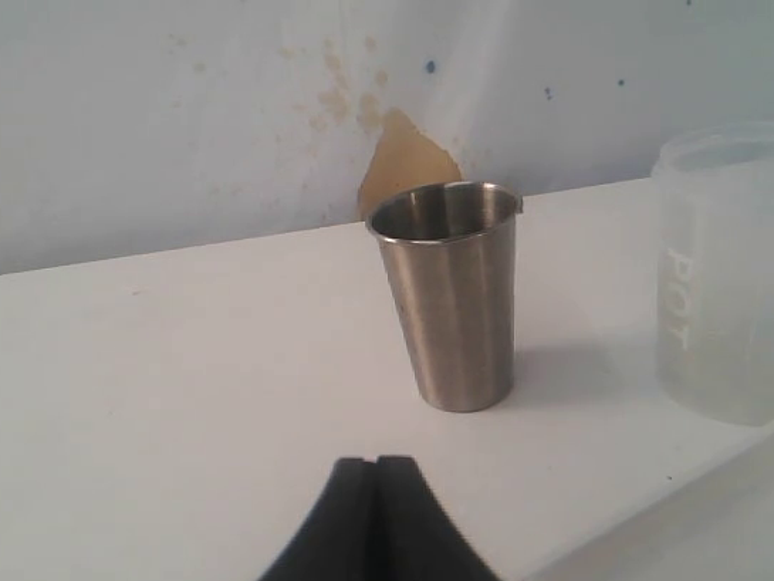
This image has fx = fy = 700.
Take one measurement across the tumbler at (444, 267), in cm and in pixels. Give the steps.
Real size ≈ 14.2 cm
Edge pixels: (444, 185), (444, 411)
Size in the image = 411 − 185 = 226 px
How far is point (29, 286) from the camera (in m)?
0.740
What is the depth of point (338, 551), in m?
0.084
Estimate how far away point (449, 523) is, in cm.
9.0
